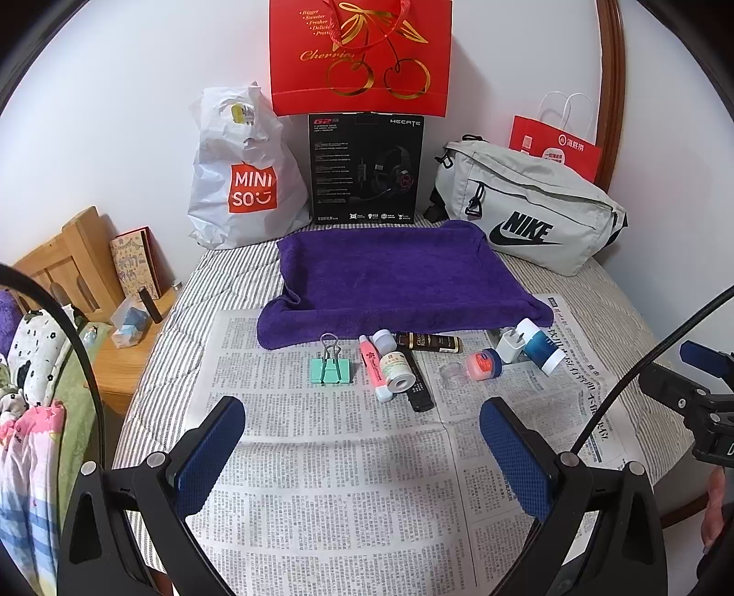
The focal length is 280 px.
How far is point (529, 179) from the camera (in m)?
0.416
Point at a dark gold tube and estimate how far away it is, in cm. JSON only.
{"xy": [430, 343], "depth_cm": 32.5}
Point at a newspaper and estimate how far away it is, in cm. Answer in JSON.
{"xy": [321, 459], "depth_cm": 22.9}
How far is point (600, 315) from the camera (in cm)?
37.9
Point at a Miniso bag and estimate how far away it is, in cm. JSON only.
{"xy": [243, 179], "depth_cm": 40.1}
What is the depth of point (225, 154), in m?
0.364
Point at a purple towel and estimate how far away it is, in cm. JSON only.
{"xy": [394, 275], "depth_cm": 42.8}
